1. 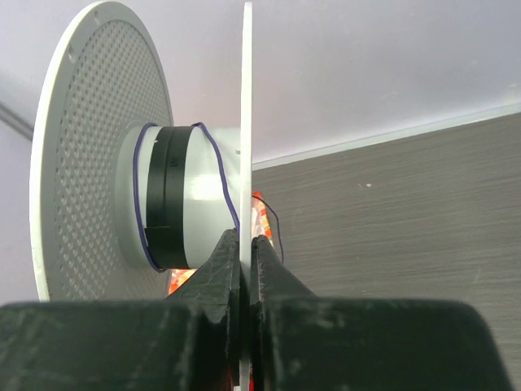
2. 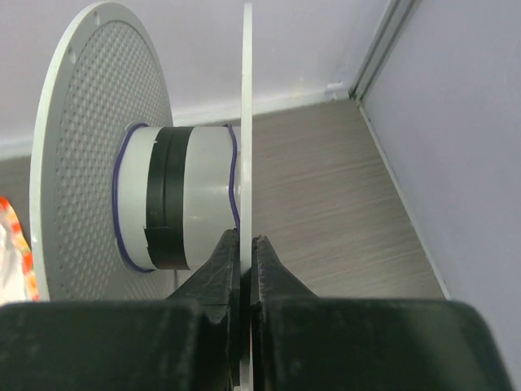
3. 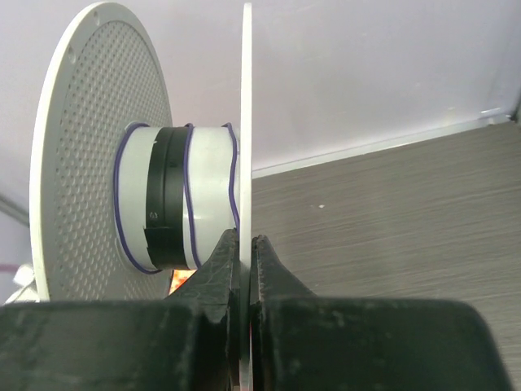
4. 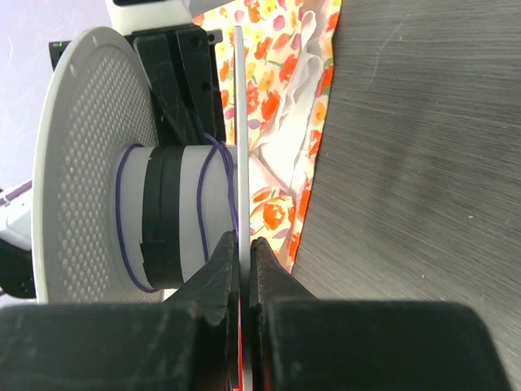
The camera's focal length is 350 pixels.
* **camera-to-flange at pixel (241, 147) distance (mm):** 112
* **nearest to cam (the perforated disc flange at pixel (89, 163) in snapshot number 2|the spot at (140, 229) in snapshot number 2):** perforated disc flange at pixel (89, 163) in snapshot number 2
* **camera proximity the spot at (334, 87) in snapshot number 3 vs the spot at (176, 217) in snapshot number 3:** spot at (176, 217) in snapshot number 3
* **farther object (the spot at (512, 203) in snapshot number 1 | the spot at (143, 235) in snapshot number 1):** spot at (512, 203) in snapshot number 1
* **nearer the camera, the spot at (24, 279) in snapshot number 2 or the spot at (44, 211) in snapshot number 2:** spot at (44, 211) in snapshot number 2
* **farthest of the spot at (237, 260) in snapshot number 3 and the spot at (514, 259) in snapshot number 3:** spot at (514, 259) in snapshot number 3
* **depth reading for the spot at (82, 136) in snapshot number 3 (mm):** 132
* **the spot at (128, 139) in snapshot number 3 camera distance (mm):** 172
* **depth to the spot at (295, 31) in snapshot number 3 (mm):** 561
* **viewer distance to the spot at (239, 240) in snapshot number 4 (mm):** 108
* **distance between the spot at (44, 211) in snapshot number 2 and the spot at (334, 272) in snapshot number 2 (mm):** 505
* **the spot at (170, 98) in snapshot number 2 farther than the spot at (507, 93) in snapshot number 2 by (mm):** 187
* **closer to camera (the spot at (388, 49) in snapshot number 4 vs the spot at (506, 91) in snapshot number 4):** spot at (506, 91) in snapshot number 4
